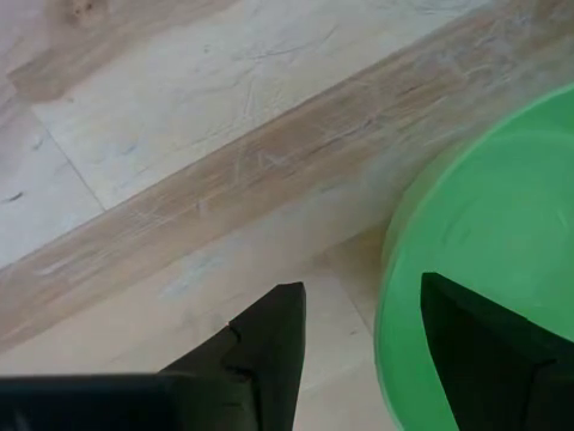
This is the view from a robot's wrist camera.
1. What's the depth to the point at (233, 297) (cm)? Tell me briefly.
Estimated at 13.8 centimetres.
2. How far off is the point at (300, 98) from whoever took this picture (cm)? Answer in a sentence.
The point at (300, 98) sits about 12.1 centimetres away.
3. how far away is the point at (327, 108) from the camera in this shot
I need it in cm. Answer in a sentence.
It's about 12.1 centimetres away.
4. What's the depth to the point at (203, 22) (cm)? Answer in a sentence.
The camera is 11.6 centimetres from the point at (203, 22).
5. does the point at (409, 96) sit closer to the lens than the point at (321, 339) does
yes
